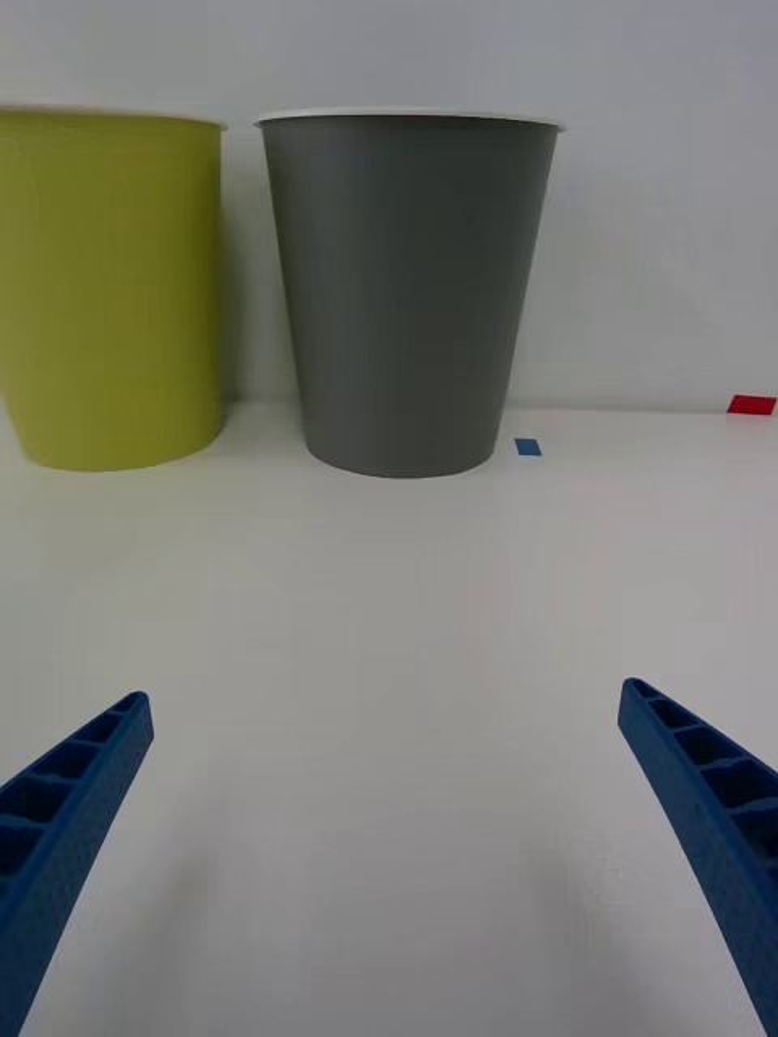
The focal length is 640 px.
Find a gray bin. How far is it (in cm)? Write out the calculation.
Position in the image: (406, 276)
Edge pixels: (400, 476), (409, 114)
Span in pixels = sqrt((409 - 400)**2 + (476 - 114)**2) = 362 px
Actual span ~ 22.4 cm
Depth = focal length * actual span / span in pixels = 640 * 22.4 / 362 = 39.6 cm
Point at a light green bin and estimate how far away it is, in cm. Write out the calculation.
Position in the image: (109, 261)
Edge pixels: (110, 114), (110, 469)
Span in pixels = 469 - 114 = 355 px
Actual span ~ 22.6 cm
Depth = focal length * actual span / span in pixels = 640 * 22.6 / 355 = 40.7 cm
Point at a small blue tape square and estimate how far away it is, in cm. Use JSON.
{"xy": [527, 448], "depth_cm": 52.8}
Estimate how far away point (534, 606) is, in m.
0.328
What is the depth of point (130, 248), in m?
0.400
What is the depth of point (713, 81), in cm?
49.3
